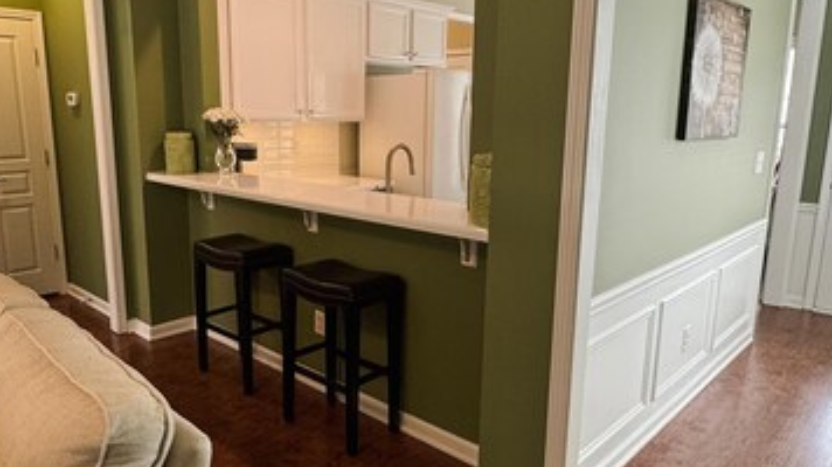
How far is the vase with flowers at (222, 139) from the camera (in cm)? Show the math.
Opposite edges: (217, 106), (235, 172)
Physical span ~ 38.6 cm
Span in pixels = sqrt((235 - 217)**2 + (172 - 106)**2) = 68 px
Focal length ~ 610 px
Distance = focal length * physical span / span in pixels = 610 * 38.6 / 68 = 346.3 cm
